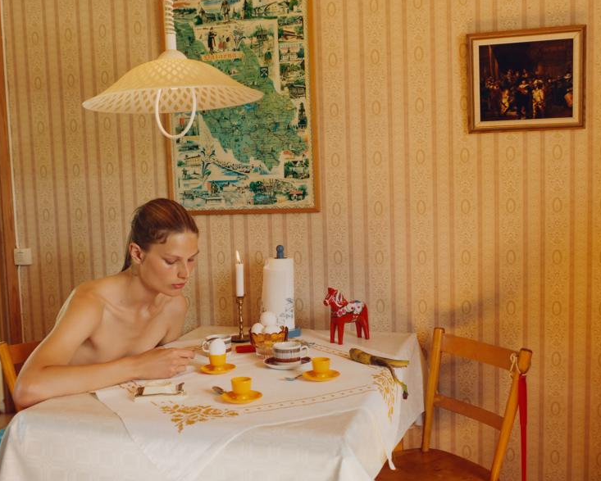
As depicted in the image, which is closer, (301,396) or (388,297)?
(301,396)

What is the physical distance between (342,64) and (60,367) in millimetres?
1490

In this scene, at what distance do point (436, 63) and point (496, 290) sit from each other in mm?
856

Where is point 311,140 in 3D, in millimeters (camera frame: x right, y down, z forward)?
(44, -384, 2535)

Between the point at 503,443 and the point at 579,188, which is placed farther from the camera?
the point at 579,188

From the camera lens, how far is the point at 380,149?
2482 millimetres

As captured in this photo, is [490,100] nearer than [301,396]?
No

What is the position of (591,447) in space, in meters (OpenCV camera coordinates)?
(1.05, 0.75, 2.34)

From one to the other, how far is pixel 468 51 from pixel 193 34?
3.49 ft

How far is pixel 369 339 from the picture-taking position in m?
2.30

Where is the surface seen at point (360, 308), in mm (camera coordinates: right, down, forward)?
(204, 232, 2226)

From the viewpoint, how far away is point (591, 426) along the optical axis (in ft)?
7.65

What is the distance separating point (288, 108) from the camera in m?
2.55

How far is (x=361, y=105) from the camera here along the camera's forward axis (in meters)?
2.49

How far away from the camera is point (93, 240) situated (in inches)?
111

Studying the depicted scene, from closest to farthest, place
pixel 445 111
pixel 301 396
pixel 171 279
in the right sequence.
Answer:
pixel 301 396 < pixel 171 279 < pixel 445 111

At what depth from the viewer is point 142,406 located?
163 centimetres

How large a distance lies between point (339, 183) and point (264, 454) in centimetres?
135

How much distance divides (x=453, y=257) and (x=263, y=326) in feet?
2.60

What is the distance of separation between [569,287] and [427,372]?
0.59 meters

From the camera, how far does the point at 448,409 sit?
219 cm

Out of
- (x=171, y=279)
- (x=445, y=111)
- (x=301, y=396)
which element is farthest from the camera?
(x=445, y=111)

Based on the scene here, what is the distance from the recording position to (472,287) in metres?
2.42
